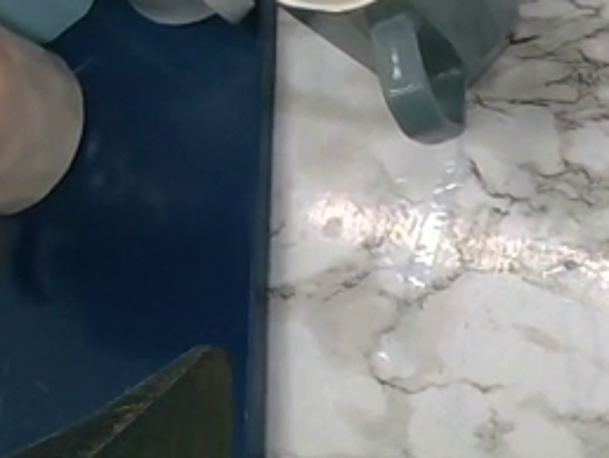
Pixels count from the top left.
### Of the point at (128, 227) and the point at (173, 397), which one is farther from the camera?
a) the point at (173, 397)
b) the point at (128, 227)
b

### Camera distance of the point at (166, 194)?
a) 0.802m
b) 0.452m
c) 0.144m
d) 0.255m
b

### is the point at (534, 329) closer than 0.18m to the camera
a) No
b) Yes
a

### Using depth, how far is the point at (166, 194) from the point at (119, 5)?
a) 0.106m
b) 0.052m
a

### Range to the point at (251, 409)?
a) 0.402m
b) 0.216m
c) 1.389m
d) 0.747m
a

### Please report the distance between the lens and the point at (119, 5).
a) 0.284m
b) 0.488m
c) 0.096m
d) 0.166m
b

### The point at (562, 112): more than 0.2m from the lens or not?
a) No
b) Yes
b

### distance the point at (251, 409) and the point at (128, 227)
a) 0.228m
b) 0.113m
b

